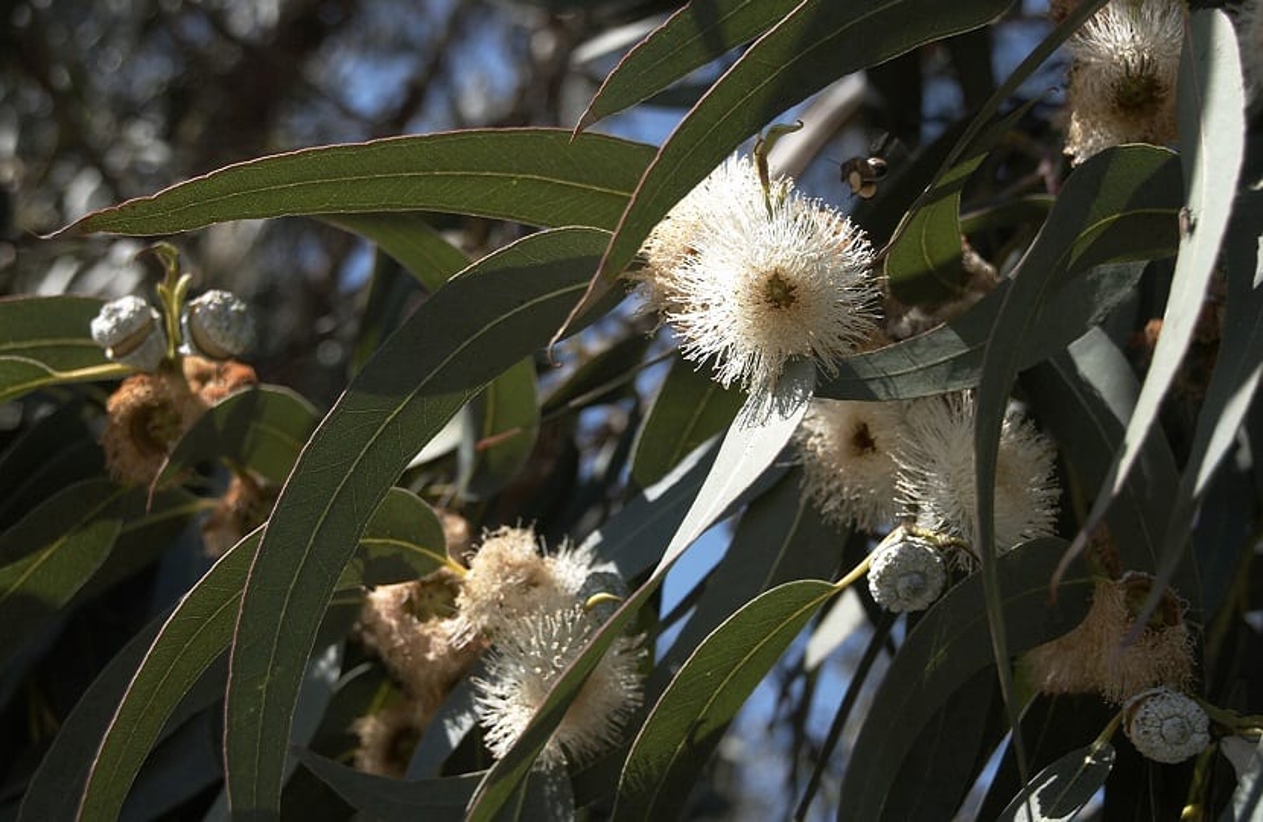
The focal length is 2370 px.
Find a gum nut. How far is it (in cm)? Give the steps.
Location: (1167, 725)
Edges: (1128, 710), (1208, 742)
Size in the image = √((1208 − 1128)² + (742 − 710)²) = 86 px
Real size ≈ 1.8 cm
Depth = focal length × real size ÷ size in the image = 2370 × 1.8 ÷ 86 = 49.6 cm
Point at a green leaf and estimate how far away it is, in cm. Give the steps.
Location: (404, 183)
Edges: (61, 233), (650, 156)
Size in the image = √((650 − 61)² + (233 − 156)²) = 594 px
Real size ≈ 12.6 cm
Depth = focal length × real size ÷ size in the image = 2370 × 12.6 ÷ 594 = 50.3 cm
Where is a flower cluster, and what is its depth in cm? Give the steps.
Location: (758, 279)
Edges: (652, 233), (874, 328)
Size in the image = √((874 − 652)² + (328 − 233)²) = 241 px
Real size ≈ 5.0 cm
Depth = focal length × real size ÷ size in the image = 2370 × 5.0 ÷ 241 = 49.2 cm
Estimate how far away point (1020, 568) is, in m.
0.511
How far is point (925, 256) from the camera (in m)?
0.533
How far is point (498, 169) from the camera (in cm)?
51.1
